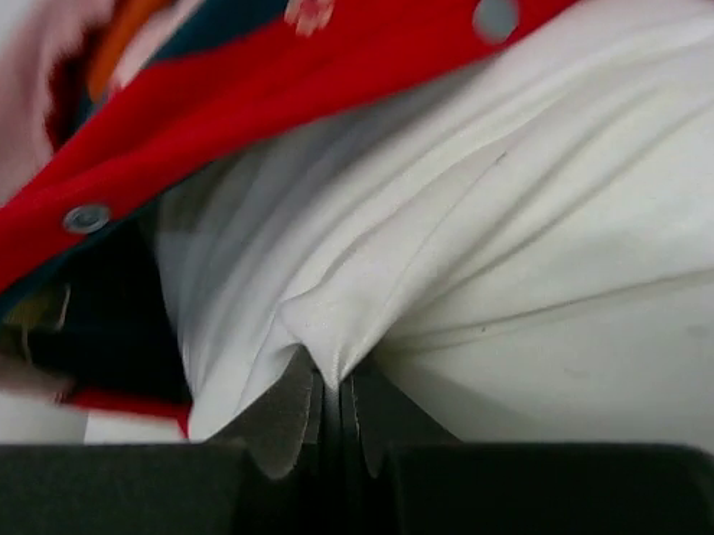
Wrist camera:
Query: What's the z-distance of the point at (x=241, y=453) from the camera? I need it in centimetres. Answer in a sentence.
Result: It's roughly 3.7 cm from the lens.
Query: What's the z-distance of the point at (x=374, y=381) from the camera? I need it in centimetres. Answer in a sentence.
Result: It's roughly 10.6 cm from the lens.
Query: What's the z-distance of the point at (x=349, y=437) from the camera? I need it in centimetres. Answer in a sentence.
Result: It's roughly 8.6 cm from the lens.
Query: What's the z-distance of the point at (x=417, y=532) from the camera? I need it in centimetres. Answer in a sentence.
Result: It's roughly 3.4 cm from the lens.
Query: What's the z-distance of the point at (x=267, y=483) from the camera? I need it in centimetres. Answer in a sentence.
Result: It's roughly 4.3 cm from the lens.
